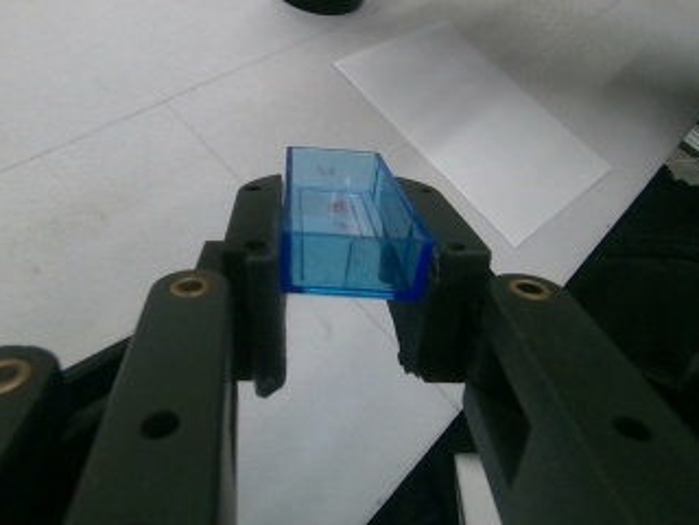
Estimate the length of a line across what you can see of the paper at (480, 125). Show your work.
Real size ≈ 14.4 cm
Edge pixels: (394, 39), (561, 206)
Size in the image = √((561 - 394)² + (206 - 39)²) = 236 px
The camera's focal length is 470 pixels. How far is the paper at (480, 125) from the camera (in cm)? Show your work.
Distance = focal length · real size / size in the image = 470 · 14.4 / 236 = 28.7 cm
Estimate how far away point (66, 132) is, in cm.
21.4
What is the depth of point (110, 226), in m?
0.196
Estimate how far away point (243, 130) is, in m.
0.237
